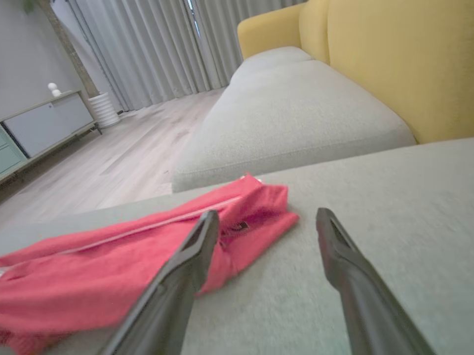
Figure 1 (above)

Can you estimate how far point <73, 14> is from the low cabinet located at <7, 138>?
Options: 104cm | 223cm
223cm
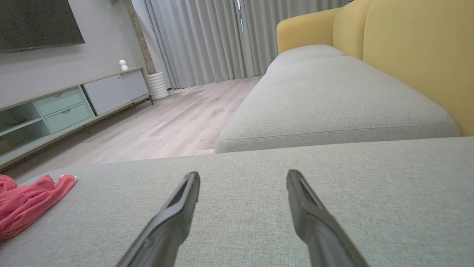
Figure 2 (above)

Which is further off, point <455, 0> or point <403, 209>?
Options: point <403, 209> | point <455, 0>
point <455, 0>
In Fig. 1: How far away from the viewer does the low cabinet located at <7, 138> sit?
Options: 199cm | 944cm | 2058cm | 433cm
199cm
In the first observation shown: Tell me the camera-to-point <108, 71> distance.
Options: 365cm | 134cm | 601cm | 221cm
365cm
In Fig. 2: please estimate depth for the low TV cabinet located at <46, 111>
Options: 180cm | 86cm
180cm
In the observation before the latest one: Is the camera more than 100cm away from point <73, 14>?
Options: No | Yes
Yes
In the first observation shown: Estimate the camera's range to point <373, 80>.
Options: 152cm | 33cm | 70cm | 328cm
70cm
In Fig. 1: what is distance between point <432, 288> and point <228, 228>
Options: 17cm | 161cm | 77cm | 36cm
17cm
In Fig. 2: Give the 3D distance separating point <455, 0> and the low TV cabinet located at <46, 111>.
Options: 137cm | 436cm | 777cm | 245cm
245cm
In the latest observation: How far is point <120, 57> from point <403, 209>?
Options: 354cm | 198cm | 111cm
354cm
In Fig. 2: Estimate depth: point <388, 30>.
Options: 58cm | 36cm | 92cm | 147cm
92cm
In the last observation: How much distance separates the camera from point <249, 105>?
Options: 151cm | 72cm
72cm
